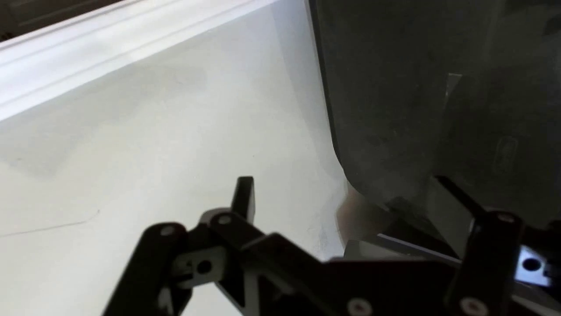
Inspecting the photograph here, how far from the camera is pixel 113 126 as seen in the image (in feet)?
1.219

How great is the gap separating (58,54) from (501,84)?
0.398 m

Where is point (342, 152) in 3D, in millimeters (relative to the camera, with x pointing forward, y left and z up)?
(496, -93, 9)

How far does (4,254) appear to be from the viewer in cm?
34.1

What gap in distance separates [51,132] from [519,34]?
1.397 ft

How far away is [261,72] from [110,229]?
289 mm

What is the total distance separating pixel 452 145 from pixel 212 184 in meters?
0.312

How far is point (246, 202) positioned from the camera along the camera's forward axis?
0.129m

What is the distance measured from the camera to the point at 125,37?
0.344 m

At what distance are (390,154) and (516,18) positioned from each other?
0.198m

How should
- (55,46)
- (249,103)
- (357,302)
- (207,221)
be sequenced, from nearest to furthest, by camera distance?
1. (357,302)
2. (207,221)
3. (55,46)
4. (249,103)

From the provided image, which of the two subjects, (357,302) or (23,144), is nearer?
(357,302)

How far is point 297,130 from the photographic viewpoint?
0.541 meters

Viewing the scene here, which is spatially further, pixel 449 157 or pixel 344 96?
pixel 344 96

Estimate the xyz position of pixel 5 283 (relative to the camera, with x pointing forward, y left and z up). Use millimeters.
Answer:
(348, 299, -135)

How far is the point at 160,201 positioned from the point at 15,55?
0.709 feet

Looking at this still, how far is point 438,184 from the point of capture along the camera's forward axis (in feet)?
0.490

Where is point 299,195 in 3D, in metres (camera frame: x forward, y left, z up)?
(0.586, -0.031, -0.067)

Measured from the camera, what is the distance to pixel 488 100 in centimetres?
26.1

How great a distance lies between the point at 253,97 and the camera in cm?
47.0

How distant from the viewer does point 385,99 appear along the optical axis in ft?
1.141

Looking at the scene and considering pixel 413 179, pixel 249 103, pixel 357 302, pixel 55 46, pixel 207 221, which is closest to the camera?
pixel 357 302
